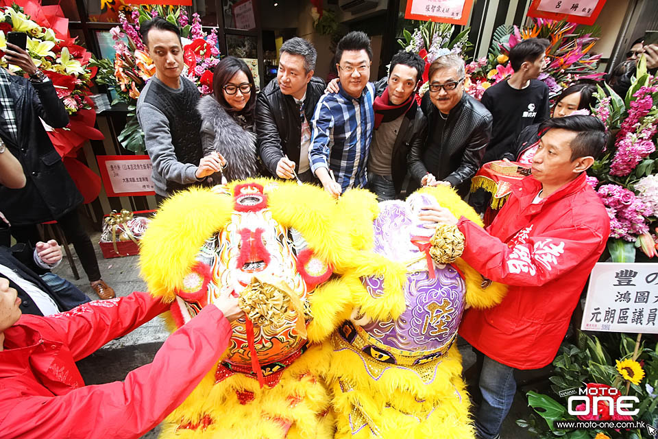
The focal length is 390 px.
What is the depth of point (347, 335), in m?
1.495
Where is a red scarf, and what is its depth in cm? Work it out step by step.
Location: (389, 108)
Opposite edges: (375, 113), (413, 99)
Span in the image = sqrt((413 - 375)^2 + (113 - 99)^2) = 40 px
Real span: about 21.2 cm
Depth = focal length * real span / span in the image = 390 * 21.2 / 40 = 206.7 cm
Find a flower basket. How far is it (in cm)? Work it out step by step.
Location: (123, 232)
Opposite edges: (103, 256), (144, 210)
Span in the image = sqrt((144 - 103)^2 + (256 - 210)^2) = 62 px
Real span: about 43.0 cm
Depth = focal length * real span / span in the image = 390 * 43.0 / 62 = 270.5 cm
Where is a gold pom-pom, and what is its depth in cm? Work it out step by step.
Location: (264, 304)
Opposite edges: (242, 291), (284, 315)
Span in the image = sqrt((284 - 242)^2 + (315 - 291)^2) = 48 px
Real span: about 14.5 cm
Depth = focal length * real span / span in the image = 390 * 14.5 / 48 = 117.8 cm
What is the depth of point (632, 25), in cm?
382.0
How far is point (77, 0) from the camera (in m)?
2.734
